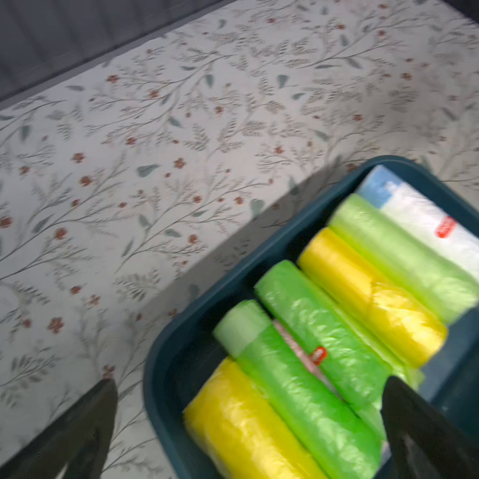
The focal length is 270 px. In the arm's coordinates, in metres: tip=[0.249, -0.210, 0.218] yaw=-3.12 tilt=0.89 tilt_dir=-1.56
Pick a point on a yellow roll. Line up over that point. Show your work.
Yellow roll: at (238, 427)
Where the gripper would land: (245, 377)
Gap right in the picture ≈ -0.006 m
Gap up in the picture ≈ -0.030 m
Picture right, in the arm's axes = (cos(yaw), sin(yaw)) = (cos(-3.12), sin(-3.12)) = (-1.000, -0.022)
Picture up, in the arm's axes = (-sin(yaw), cos(yaw)) = (0.022, -1.000)
Move = gap right × picture right + gap up × picture up = -0.006 × (-1.000, -0.022) + (-0.030) × (0.022, -1.000) = (0.005, 0.030) m
New position = tip + move = (0.249, -0.210) + (0.005, 0.030) = (0.254, -0.180) m
Length of the move = √(0.005² + 0.030²) = 0.030 m
Lined up already (within 0.02 m)? 0.030 ≥ 0.02, so no
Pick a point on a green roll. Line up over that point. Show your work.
Green roll: at (299, 393)
Where the gripper would land: (245, 377)
Gap right in the picture ≈ 0.041 m
Gap up in the picture ≈ -0.010 m
Picture right, in the arm's axes = (cos(yaw), sin(yaw)) = (cos(-3.12), sin(-3.12)) = (-1.000, -0.022)
Picture up, in the arm's axes = (-sin(yaw), cos(yaw)) = (0.022, -1.000)
Move = gap right × picture right + gap up × picture up = 0.041 × (-1.000, -0.022) + (-0.010) × (0.022, -1.000) = (-0.041, 0.009) m
New position = tip + move = (0.249, -0.210) + (-0.041, 0.009) = (0.208, -0.201) m
Length of the move = √((-0.041)² + 0.009²) = 0.042 m
Lined up already (within 0.02 m)? 0.042 ≥ 0.02, so no
